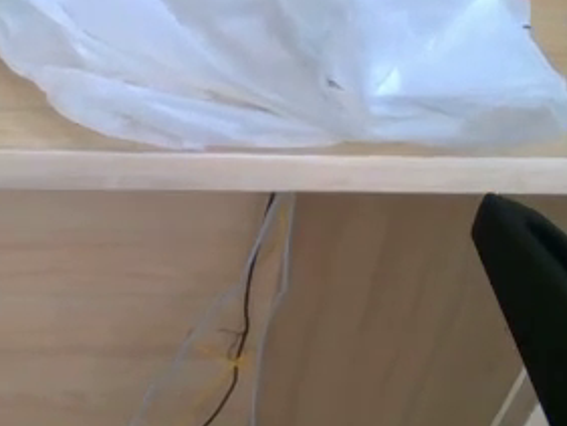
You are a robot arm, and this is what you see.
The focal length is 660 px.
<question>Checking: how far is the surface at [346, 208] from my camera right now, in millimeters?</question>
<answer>698mm</answer>
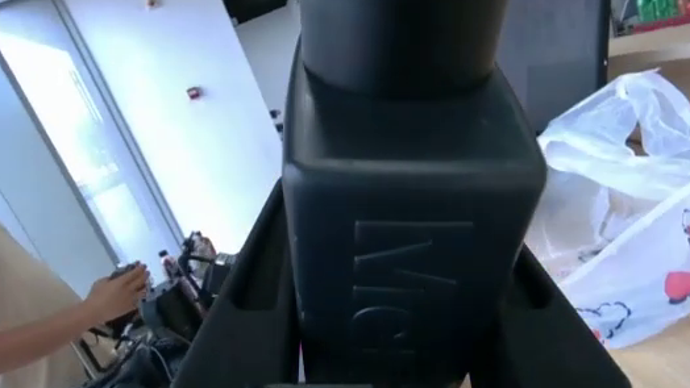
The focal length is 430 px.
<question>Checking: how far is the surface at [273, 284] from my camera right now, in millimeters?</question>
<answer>84mm</answer>
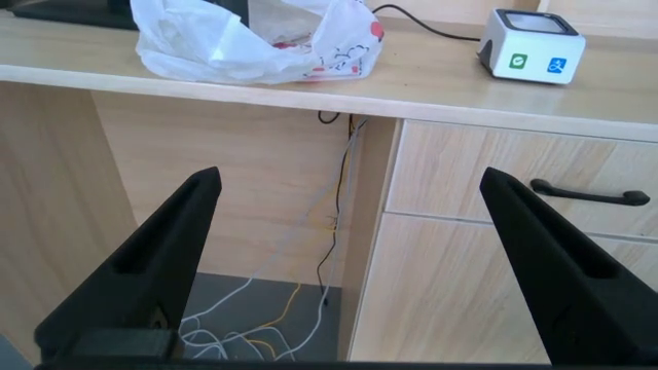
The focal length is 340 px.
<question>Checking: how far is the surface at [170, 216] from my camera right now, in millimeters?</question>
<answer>100mm</answer>
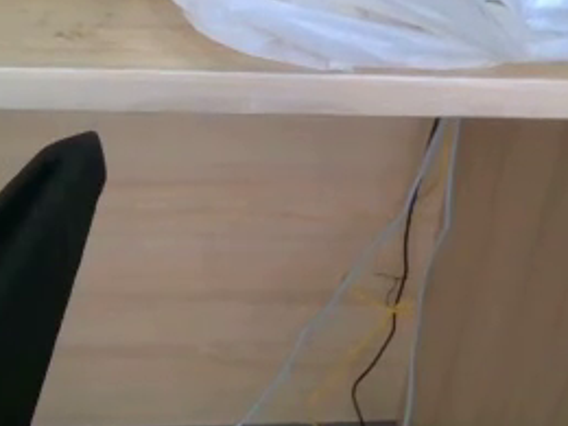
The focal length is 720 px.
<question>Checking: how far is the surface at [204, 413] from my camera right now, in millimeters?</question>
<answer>1178mm</answer>
